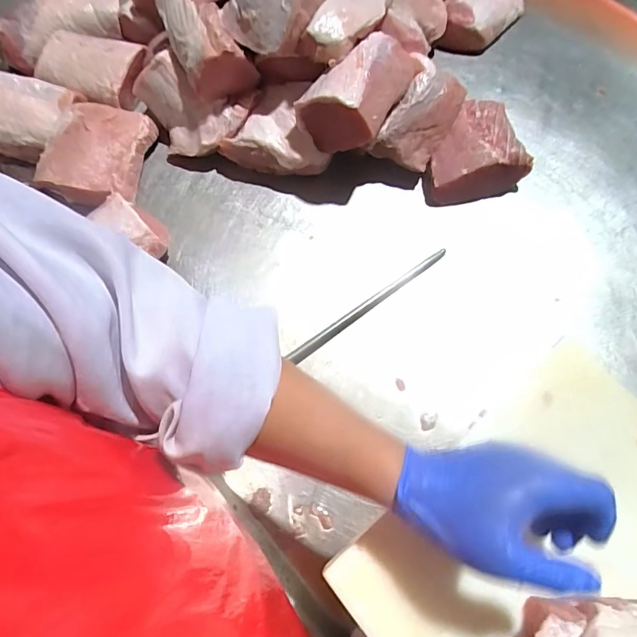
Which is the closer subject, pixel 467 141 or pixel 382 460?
pixel 382 460

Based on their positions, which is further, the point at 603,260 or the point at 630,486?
the point at 603,260

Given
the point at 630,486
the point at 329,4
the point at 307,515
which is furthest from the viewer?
the point at 329,4

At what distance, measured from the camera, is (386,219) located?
2.195 feet

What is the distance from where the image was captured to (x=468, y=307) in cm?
63.8

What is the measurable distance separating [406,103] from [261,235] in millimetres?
284

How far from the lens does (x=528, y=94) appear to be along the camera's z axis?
0.792m

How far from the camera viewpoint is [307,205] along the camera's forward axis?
67.9 centimetres

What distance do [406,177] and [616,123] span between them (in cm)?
40.5

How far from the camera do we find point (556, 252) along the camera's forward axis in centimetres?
66.4

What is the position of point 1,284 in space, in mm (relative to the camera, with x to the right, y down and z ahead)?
(-152, -16, 213)

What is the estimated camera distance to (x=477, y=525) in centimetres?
28.0

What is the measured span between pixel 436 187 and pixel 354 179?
4.91 inches

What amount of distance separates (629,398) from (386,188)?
0.439 metres

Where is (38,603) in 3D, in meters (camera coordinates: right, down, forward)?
(-0.107, 0.109, 0.170)

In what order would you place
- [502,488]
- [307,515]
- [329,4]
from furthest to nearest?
[329,4] > [307,515] > [502,488]

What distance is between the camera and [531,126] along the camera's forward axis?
2.494 feet

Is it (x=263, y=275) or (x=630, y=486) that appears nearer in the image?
(x=630, y=486)

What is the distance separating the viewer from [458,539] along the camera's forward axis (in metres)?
0.284

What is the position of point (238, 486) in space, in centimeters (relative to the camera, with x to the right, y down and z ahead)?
(-9.7, 20.3, 54.1)

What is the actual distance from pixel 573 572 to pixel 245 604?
210 millimetres

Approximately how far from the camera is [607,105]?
2.599 feet

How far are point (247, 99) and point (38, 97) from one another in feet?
1.016
